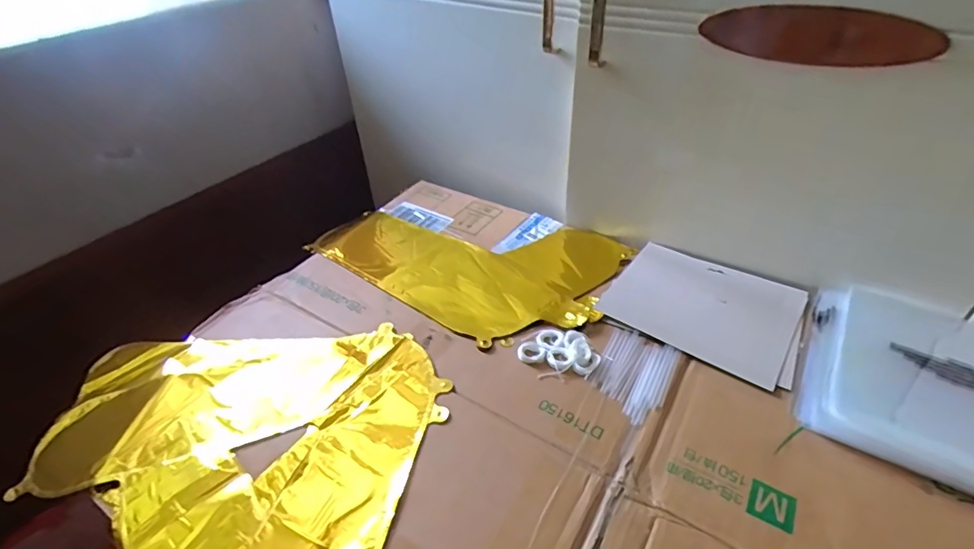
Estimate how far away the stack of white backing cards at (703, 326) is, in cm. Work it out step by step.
Edges: (613, 281), (790, 345)
Real size ≈ 21.6 cm
Apparent size = √((790 − 613)² + (345 − 281)²) = 188 px
Focal length ≈ 490 px
Depth = focal length × real size ÷ apparent size = 490 × 21.6 ÷ 188 = 56.3 cm
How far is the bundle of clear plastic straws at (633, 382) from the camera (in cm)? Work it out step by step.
Edges: (673, 347), (630, 423)
Real size ≈ 8.7 cm
Apparent size = √((673 − 630)² + (423 − 347)²) = 87 px
Depth = focal length × real size ÷ apparent size = 490 × 8.7 ÷ 87 = 49.0 cm
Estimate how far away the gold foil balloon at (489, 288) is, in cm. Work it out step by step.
Edges: (305, 246), (617, 273)
Real size ≈ 41.5 cm
Apparent size = √((617 − 305)² + (273 − 246)²) = 313 px
Depth = focal length × real size ÷ apparent size = 490 × 41.5 ÷ 313 = 65.0 cm
